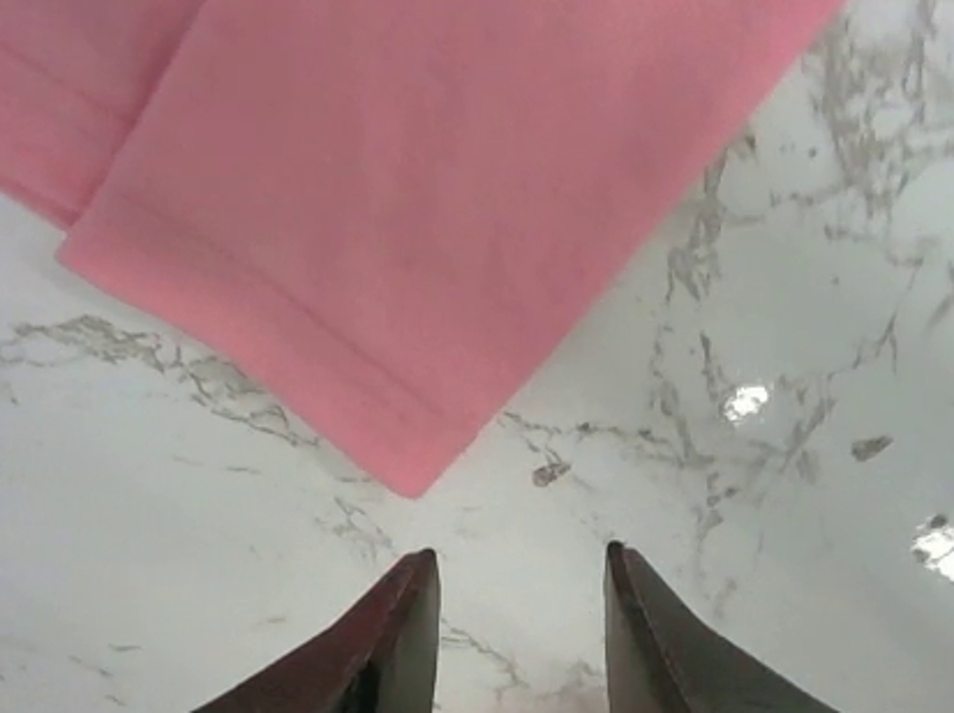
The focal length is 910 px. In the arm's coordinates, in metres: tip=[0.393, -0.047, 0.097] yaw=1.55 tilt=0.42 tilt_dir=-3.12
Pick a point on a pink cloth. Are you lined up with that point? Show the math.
Pink cloth: pixel (363, 139)
Where the gripper would land: (528, 373)
Error right in the picture: about -0.036 m
Error up in the picture: about 0.057 m
Picture right, in the arm's axes = (cos(yaw), sin(yaw)) = (cos(1.55), sin(1.55)) = (0.021, 1.000)
Picture up, in the arm's axes = (-sin(yaw), cos(yaw)) = (-1.000, 0.021)
Move = error right * picture right + error up * picture up = -0.036 * (0.021, 1.000) + 0.057 * (-1.000, 0.021) = (-0.058, -0.035) m
New position = tip + move = (0.393, -0.047) + (-0.058, -0.035) = (0.335, -0.082) m
Distance to move = sqrt((-0.058)^2 + (-0.035)^2) = 0.068 m
Lined up (within 0.02 m)? 0.068 >= 0.02, so no
